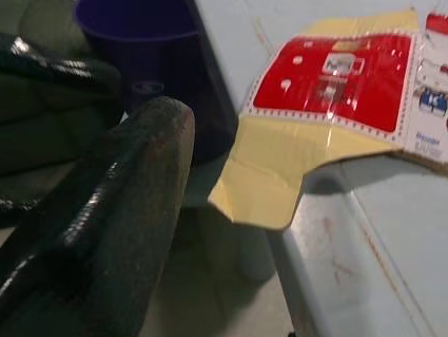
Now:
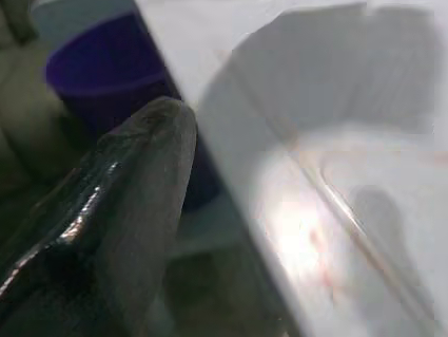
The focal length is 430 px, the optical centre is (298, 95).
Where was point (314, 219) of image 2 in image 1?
[329, 207]
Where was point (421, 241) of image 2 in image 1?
[419, 244]
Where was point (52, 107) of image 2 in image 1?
[73, 42]
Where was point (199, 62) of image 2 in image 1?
[239, 39]
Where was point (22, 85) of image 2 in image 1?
[48, 14]
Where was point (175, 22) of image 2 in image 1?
out of view
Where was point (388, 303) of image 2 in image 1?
[383, 290]
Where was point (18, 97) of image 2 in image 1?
[42, 26]
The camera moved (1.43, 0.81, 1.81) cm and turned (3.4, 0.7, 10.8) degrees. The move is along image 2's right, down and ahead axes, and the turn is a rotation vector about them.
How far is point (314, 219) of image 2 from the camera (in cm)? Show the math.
In image 1: (329, 207)
Lens distortion: small
Corrected for the turn = (329, 207) rotated by (-3.4, -0.7, -10.8) degrees = (347, 227)
Shift in x = 347 - 314 = 33 px
Pixels from centre = 347 - 298 = 49 px
Depth = (focal length × move right - pixels from centre × move ahead) / shift = (430 × 1.43 - 49 × 1.81) / 33 = (614.9 - 88.69) / 33 = 526.21 / 33 = 15.9 cm
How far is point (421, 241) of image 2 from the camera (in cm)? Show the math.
In image 1: (419, 244)
Lens distortion: small
Corrected for the turn = (419, 244) rotated by (-3.4, -0.7, -10.8) degrees = (444, 247)
Shift in x = 444 - 421 = 23 px
Pixels from centre = 444 - 298 = 146 px
Depth = (focal length × move right - pixels from centre × move ahead) / shift = (430 × 1.43 - 146 × 1.81) / 23 = (614.9 - 264.26) / 23 = 350.64 / 23 = 15.2 cm
